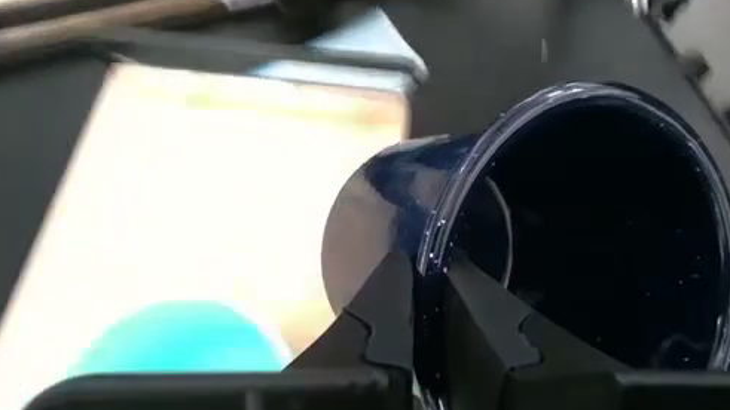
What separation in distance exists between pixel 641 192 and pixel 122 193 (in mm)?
275

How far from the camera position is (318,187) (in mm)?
291

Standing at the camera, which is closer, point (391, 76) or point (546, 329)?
point (546, 329)

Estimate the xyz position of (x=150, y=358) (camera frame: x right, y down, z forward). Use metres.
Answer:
(-0.074, 0.054, 0.170)

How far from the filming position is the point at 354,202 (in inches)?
6.52

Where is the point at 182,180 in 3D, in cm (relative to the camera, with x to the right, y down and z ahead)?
(-11.1, -1.5, 29.6)

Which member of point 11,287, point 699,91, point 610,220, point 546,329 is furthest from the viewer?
point 699,91

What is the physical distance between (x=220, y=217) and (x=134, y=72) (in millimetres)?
124

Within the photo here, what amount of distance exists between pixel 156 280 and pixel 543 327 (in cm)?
25.1

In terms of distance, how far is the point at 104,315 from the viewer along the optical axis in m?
0.266

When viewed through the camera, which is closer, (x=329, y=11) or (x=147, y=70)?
(x=147, y=70)

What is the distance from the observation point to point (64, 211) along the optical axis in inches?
11.34

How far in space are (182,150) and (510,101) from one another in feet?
1.055

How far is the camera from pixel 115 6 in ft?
1.729

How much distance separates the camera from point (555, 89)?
0.103 meters

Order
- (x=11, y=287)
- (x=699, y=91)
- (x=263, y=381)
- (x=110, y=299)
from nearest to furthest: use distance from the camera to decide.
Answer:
(x=263, y=381) → (x=110, y=299) → (x=11, y=287) → (x=699, y=91)

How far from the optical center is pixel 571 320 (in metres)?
0.150

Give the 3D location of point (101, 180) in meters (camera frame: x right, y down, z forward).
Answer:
(-0.160, -0.015, 0.296)

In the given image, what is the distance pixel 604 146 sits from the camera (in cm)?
12.9

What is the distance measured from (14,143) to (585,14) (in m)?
0.606

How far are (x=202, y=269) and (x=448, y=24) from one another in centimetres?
38.3

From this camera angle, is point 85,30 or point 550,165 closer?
point 550,165

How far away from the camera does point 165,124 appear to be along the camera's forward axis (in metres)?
0.311
